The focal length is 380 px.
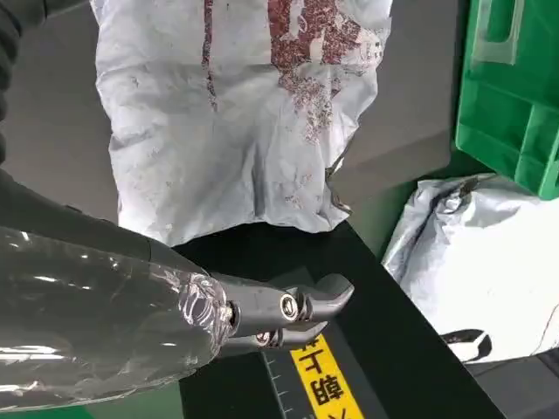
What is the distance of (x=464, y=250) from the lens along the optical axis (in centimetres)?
39.1

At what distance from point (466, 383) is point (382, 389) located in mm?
37

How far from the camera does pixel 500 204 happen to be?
387 millimetres

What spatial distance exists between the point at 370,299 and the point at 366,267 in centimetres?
2.3

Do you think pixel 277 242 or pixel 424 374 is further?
pixel 277 242

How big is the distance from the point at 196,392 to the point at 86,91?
0.181 metres

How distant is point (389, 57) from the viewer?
0.292 meters

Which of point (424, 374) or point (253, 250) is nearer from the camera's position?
point (424, 374)

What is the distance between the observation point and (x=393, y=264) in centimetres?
42.0

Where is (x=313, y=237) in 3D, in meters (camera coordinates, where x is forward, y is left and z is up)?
(0.255, -0.022, -0.019)

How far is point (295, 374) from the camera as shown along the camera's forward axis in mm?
184

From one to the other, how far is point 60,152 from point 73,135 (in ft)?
0.046

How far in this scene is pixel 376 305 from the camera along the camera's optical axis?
0.207m

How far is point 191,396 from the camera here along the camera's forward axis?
7.07 inches

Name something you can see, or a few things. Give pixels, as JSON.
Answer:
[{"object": "grey bag", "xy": [236, 114]}]

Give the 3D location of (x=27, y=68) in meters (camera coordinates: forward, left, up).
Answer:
(0.203, 0.141, 0.079)

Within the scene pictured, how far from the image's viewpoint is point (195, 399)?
0.179m

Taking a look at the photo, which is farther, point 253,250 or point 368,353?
point 253,250
